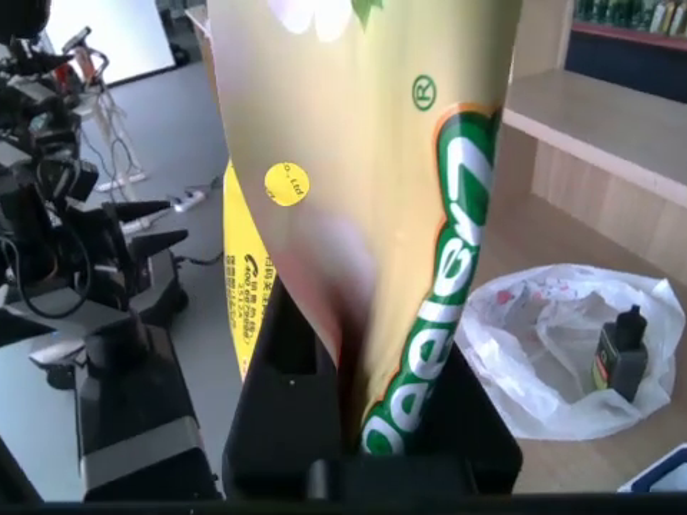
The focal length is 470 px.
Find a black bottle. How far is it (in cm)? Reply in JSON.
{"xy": [619, 365], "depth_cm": 56.1}
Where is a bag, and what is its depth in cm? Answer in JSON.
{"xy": [536, 315], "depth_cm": 71.2}
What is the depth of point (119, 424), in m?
0.579
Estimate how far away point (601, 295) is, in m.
0.642
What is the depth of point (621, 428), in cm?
56.7
